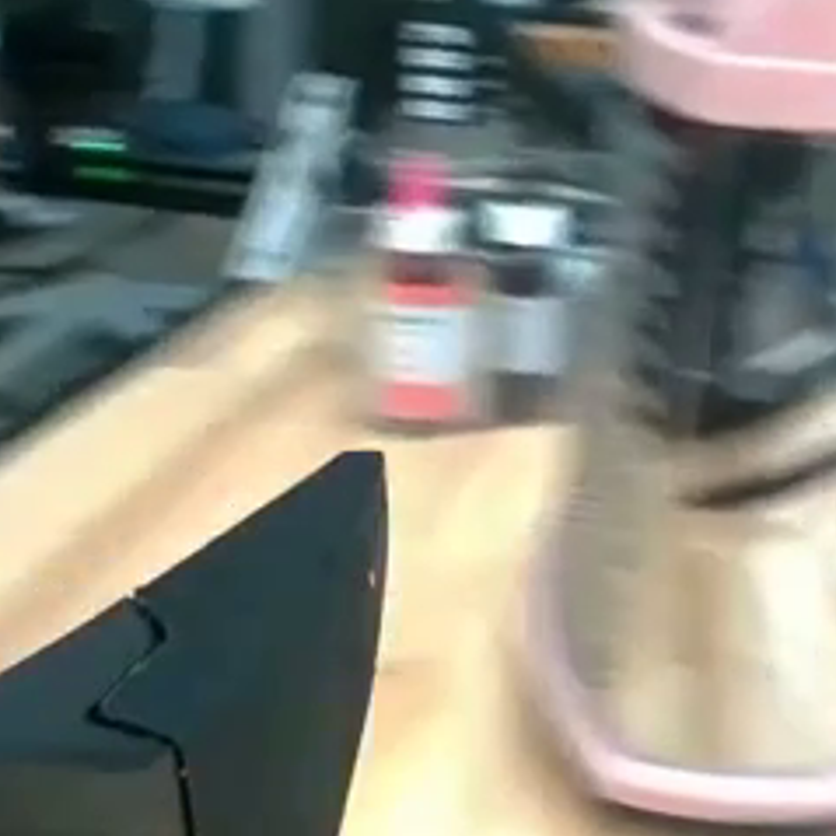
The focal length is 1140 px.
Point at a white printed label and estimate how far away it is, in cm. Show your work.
Pixel: (421, 330)
Endpoints: (379, 344), (466, 344)
Apparent span = 466 - 379 = 87 px
Actual span: about 3.8 cm
Distance = focal length * actual span / apparent span = 1140 * 3.8 / 87 = 49.8 cm
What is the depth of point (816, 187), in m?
0.259
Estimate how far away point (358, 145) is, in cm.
76.0
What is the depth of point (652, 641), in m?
0.304
